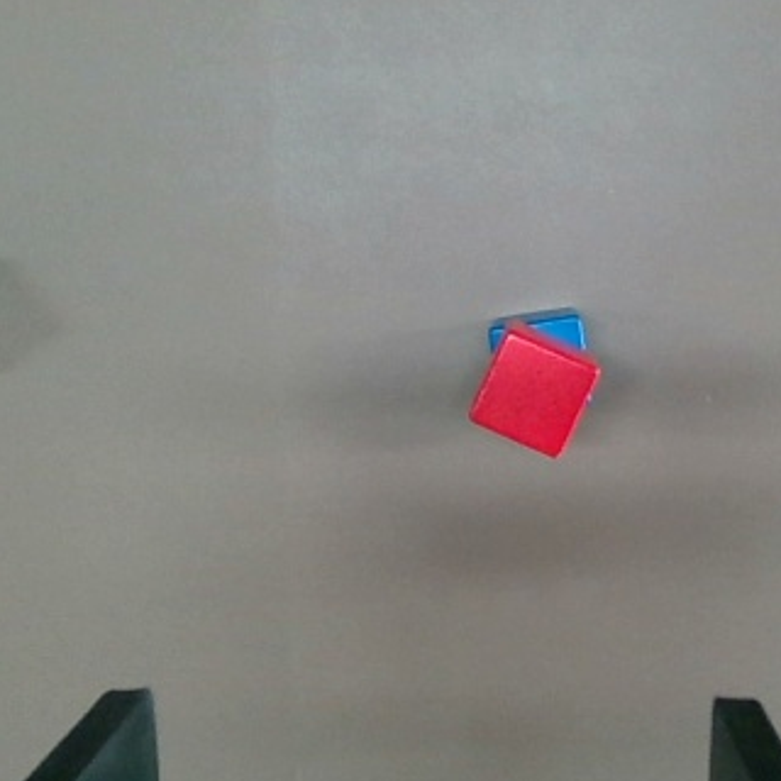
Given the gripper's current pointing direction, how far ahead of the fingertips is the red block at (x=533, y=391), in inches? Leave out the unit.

11.5

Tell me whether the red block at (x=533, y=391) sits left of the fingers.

No.

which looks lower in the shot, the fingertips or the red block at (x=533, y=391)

The fingertips.

